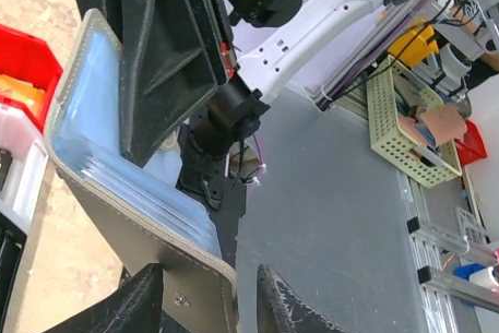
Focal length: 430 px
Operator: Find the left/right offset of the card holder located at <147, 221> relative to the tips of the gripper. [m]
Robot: 0.019 m to the left.
